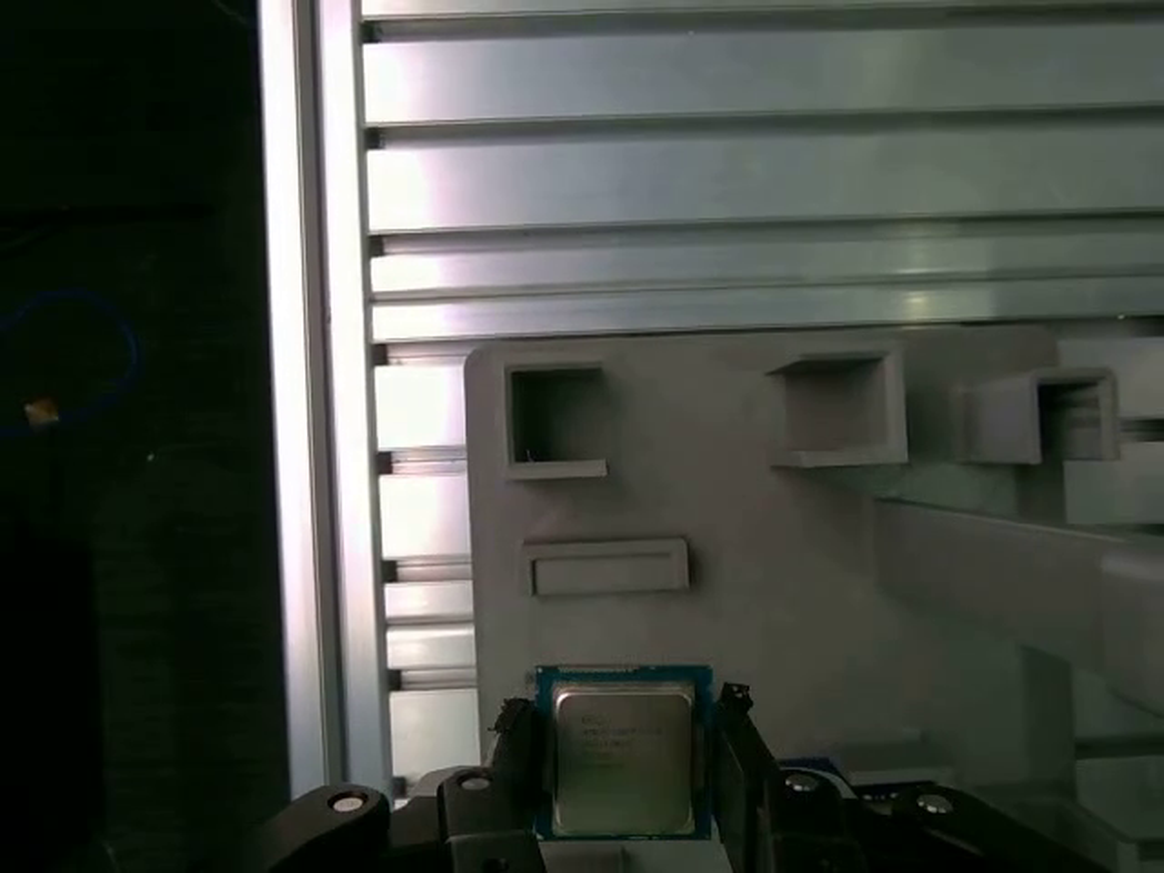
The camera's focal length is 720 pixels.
1. Can I get the width of the shallow rectangular pocket? Tell me briefly.
A gripper closing on the shallow rectangular pocket needs an opening of about 1.8 centimetres.
2. Report the longest visible dimension of the shallow rectangular pocket. Tell me briefly.
Physically, the shallow rectangular pocket is about 5.6 centimetres in length.
